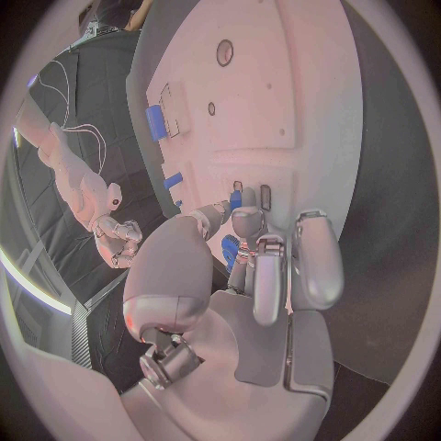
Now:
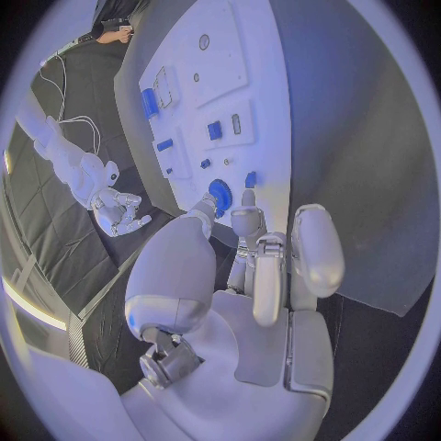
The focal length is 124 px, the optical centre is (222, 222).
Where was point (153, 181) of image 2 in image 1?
[164, 197]
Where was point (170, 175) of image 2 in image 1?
[180, 206]
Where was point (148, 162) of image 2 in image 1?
[159, 177]
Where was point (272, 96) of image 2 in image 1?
[327, 181]
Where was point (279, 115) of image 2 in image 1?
[330, 210]
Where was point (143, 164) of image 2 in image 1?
[154, 177]
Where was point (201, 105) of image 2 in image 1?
[218, 150]
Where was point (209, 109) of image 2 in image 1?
[229, 159]
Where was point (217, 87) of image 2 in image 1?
[243, 135]
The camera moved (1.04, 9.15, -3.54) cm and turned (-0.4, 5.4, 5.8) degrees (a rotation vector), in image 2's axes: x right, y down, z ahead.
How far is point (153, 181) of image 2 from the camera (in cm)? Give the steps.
In image 1: (164, 197)
Lens distortion: too large to triangulate
Depth by eye ≈ 52.4 cm
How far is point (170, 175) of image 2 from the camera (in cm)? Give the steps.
In image 1: (180, 206)
Lens distortion: too large to triangulate
Depth by eye ≈ 34.8 cm
